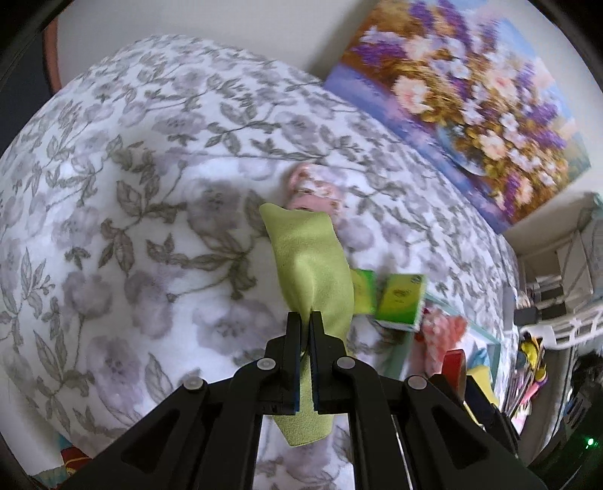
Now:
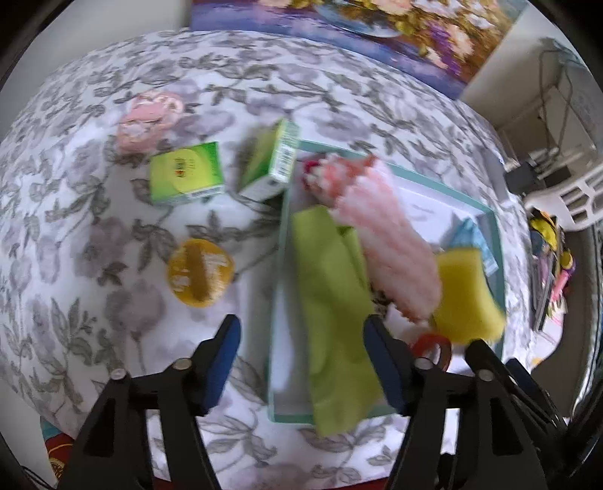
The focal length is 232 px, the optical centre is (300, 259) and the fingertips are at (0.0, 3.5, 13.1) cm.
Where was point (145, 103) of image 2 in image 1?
[312, 189]
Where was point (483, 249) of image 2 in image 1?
[487, 369]
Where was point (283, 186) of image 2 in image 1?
[413, 330]
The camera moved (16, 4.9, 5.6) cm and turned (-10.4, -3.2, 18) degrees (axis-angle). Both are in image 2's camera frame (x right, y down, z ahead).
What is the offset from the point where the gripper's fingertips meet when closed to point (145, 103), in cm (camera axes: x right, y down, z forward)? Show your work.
Match in image 1: (312, 189)
Lens distortion: too large to triangulate
Depth ≈ 15.7 cm
Right of the camera ≈ -16.0 cm
Down from the camera ≈ -16.1 cm
Offset = (right, down, depth) − fingertips = (-16.0, -16.1, 15.7) − (0.0, 3.5, 13.1) = (-16.0, -19.6, 2.6) cm
Between the fingers? no
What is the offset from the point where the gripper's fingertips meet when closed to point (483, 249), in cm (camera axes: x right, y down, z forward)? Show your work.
Match in image 1: (487, 369)
Lens distortion: too large to triangulate
Depth ≈ 22.3 cm
Right of the camera ≈ 22.8 cm
Down from the camera ≈ -1.2 cm
Offset = (right, down, depth) − fingertips = (22.8, -1.2, 22.3) − (0.0, 3.5, 13.1) = (22.8, -4.7, 9.2) cm
Between the fingers? no
